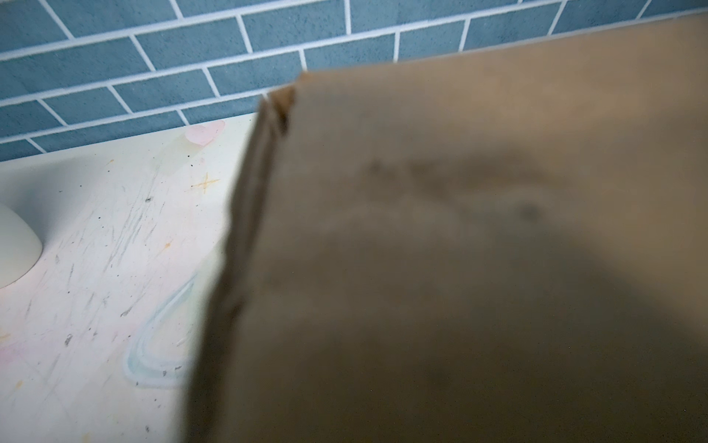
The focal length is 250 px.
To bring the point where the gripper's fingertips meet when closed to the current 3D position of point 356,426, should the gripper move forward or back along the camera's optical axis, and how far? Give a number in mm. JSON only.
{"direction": "back", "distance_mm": 26}

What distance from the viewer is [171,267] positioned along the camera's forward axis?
0.217 meters

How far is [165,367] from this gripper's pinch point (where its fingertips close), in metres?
0.150

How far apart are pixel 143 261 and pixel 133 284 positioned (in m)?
0.020

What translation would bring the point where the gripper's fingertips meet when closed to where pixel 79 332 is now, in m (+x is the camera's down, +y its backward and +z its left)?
(0.015, -0.100, 0.207)

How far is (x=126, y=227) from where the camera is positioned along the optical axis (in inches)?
9.80

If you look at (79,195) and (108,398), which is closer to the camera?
(108,398)

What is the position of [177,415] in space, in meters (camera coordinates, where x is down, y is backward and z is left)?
(0.102, -0.157, 0.106)

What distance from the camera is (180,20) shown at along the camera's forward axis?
0.283m

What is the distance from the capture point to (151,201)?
26.5 centimetres

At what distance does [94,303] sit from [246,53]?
0.303 m

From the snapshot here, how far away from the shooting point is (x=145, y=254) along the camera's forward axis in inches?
8.99

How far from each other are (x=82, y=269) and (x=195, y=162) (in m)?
0.144

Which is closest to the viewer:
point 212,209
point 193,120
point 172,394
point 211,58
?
point 172,394

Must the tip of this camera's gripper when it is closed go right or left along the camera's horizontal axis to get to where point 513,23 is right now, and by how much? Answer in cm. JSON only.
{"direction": "right", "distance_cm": 22.7}

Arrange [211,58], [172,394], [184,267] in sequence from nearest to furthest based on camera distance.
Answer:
[172,394] < [184,267] < [211,58]

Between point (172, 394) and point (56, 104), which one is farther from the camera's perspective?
point (56, 104)

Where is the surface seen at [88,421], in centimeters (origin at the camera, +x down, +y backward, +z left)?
(10.8, -16.1, 16.7)

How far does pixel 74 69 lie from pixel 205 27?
0.171 m

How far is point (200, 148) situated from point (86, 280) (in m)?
0.170

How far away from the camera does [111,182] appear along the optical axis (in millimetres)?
287

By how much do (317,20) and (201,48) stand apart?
0.477ft

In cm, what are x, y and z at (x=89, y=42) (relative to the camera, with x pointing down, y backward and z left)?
(-21.5, -28.6, 29.1)

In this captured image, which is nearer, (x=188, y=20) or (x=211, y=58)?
(x=188, y=20)

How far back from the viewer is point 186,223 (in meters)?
0.243

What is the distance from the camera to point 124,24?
27.8cm

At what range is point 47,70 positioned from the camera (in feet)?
0.982
